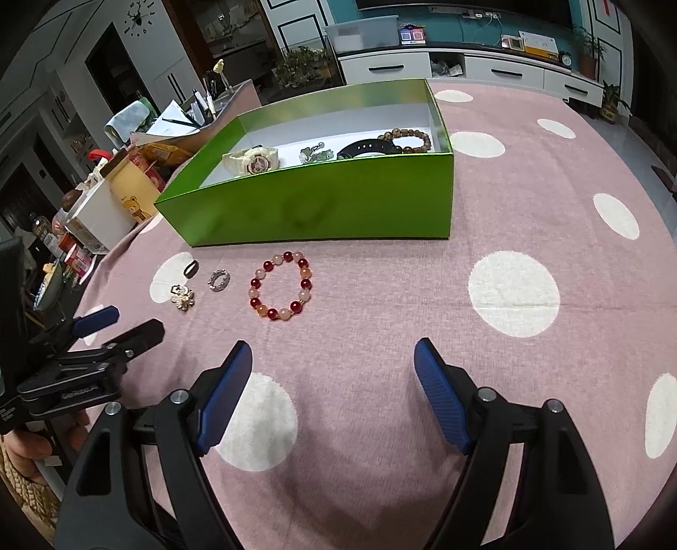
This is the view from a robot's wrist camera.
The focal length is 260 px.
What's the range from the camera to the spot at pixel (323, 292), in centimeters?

approx. 18.8 centimeters

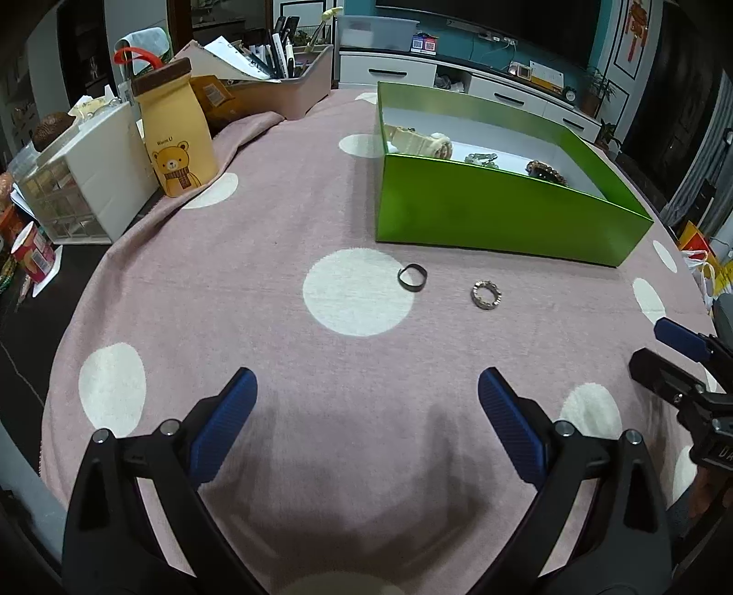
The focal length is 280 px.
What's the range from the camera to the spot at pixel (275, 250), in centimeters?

approx. 19.7 centimeters

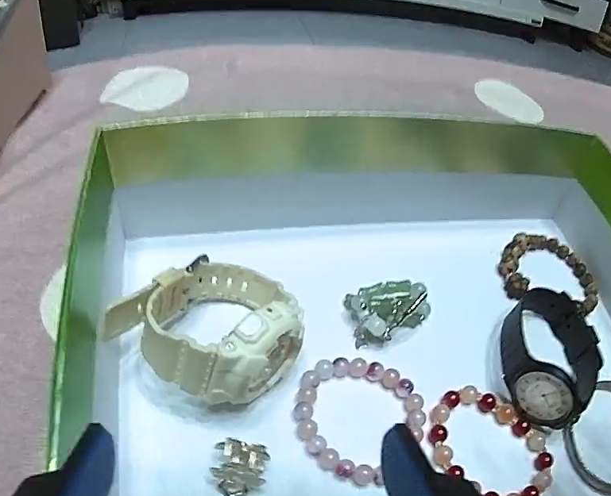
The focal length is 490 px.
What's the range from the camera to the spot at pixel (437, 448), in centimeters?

approx. 18.5 centimeters

